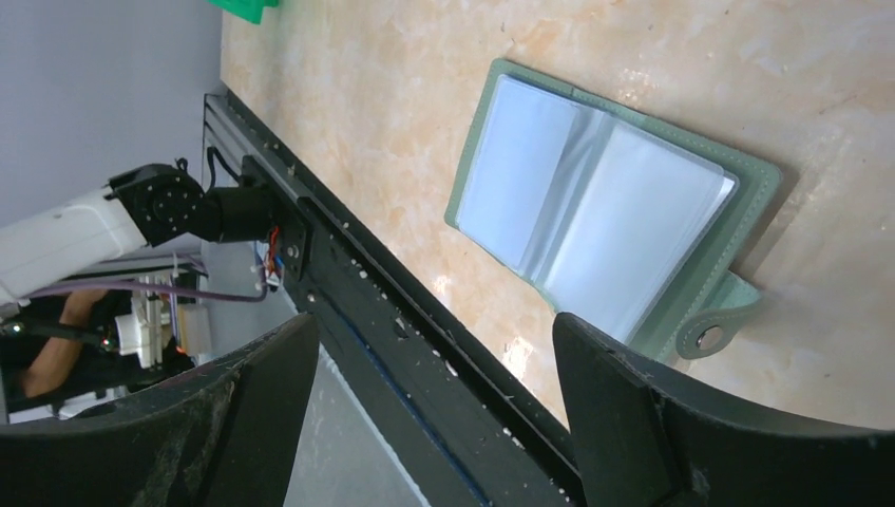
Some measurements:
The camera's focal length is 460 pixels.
(1) left or right of the gripper, the green cover located at (709,300)?
Solution: right
(2) How deep is the green cover located at (709,300) relative to the fingertips, in the gripper's pointing direction (cm)? Round it.
Solution: Something like 2 cm.
